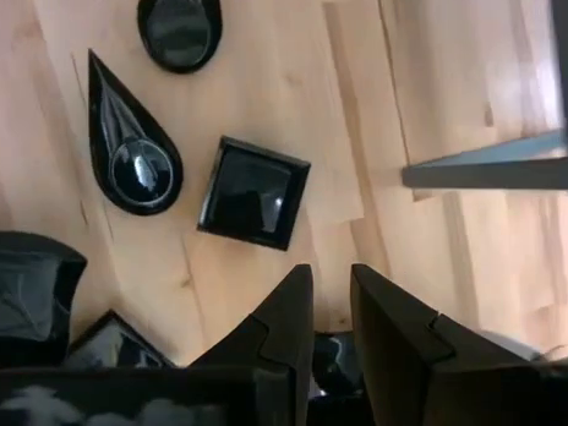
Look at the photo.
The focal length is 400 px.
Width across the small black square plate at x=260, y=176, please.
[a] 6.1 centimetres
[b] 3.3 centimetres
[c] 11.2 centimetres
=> a
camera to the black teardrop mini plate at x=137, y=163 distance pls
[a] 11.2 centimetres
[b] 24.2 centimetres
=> b
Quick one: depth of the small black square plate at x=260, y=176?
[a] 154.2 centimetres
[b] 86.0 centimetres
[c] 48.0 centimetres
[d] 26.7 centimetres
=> d
